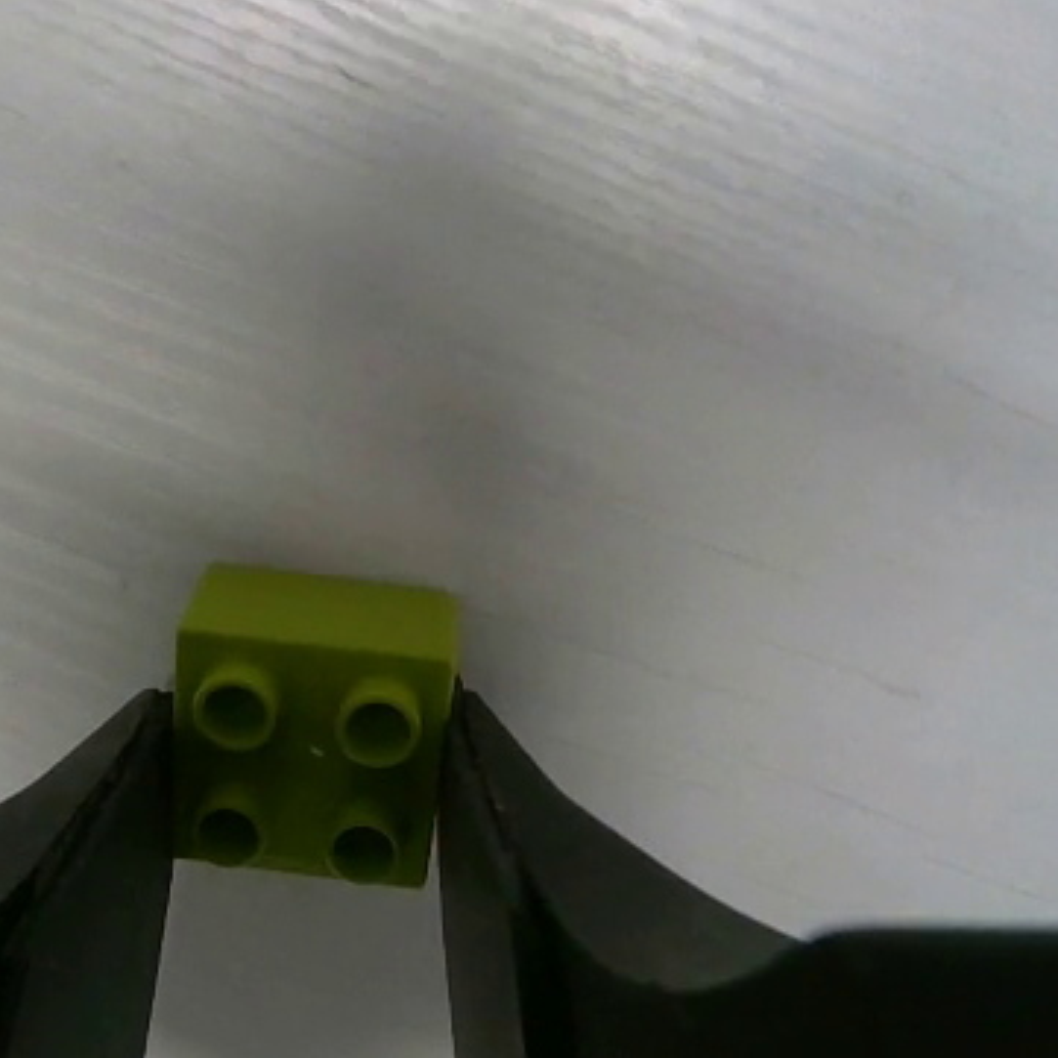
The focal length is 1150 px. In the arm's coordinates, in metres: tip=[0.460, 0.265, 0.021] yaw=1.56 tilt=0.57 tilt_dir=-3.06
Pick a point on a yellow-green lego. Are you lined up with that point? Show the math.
Yellow-green lego: pixel (315, 722)
Where the gripper would land: (309, 719)
Offset right in the image ~ 0.002 m
Offset up in the image ~ 0.007 m
Image right, in the arm's axes = (cos(yaw), sin(yaw)) = (cos(1.56), sin(1.56)) = (0.011, 1.000)
Image up, in the arm's axes = (-sin(yaw), cos(yaw)) = (-1.000, 0.011)
Move = offset right * image right + offset up * image up = 0.002 * (0.011, 1.000) + 0.007 * (-1.000, 0.011) = (-0.007, 0.002) m
New position = tip + move = (0.460, 0.265) + (-0.007, 0.002) = (0.453, 0.267) m
Length of the move = sqrt((-0.007)**2 + 0.002**2) = 0.007 m
Lined up (within 0.02 m)? 0.007 < 0.02, so yes
